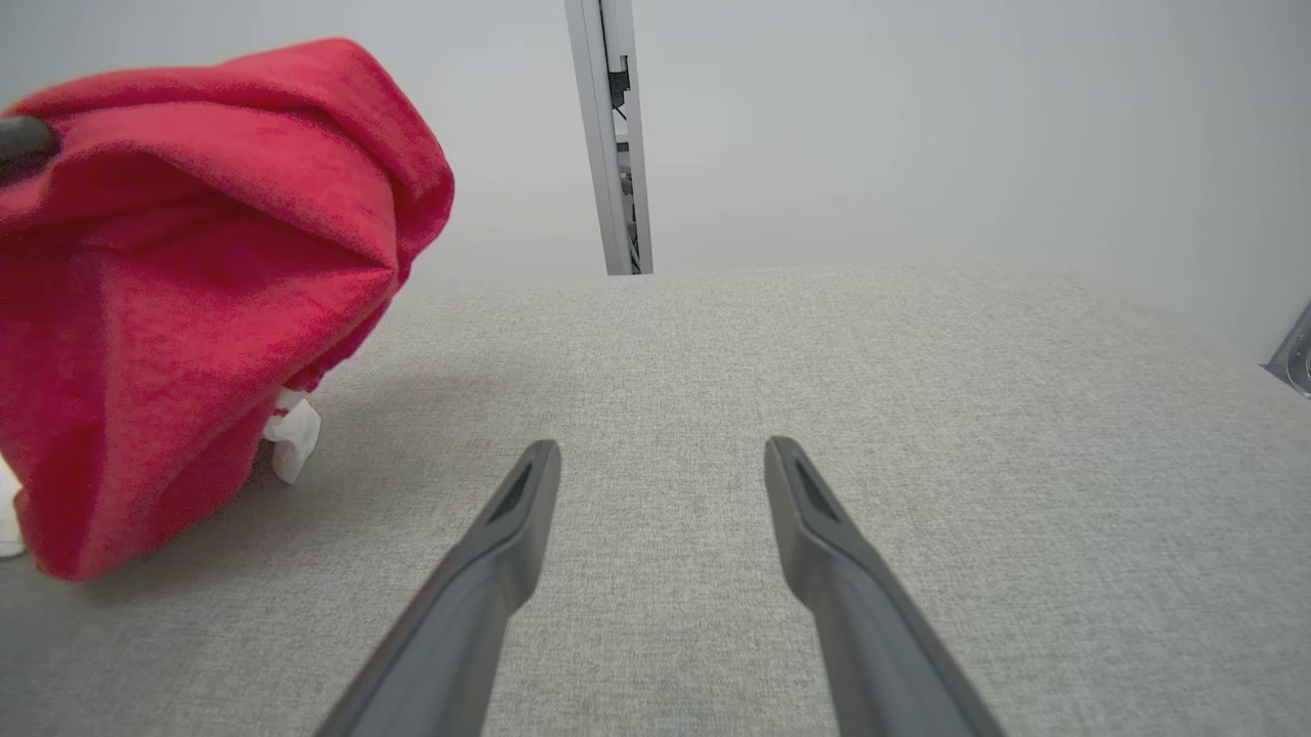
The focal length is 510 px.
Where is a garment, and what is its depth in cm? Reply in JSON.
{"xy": [184, 256], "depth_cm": 13.9}
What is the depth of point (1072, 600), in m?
0.163
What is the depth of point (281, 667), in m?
0.159
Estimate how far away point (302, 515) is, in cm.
20.9
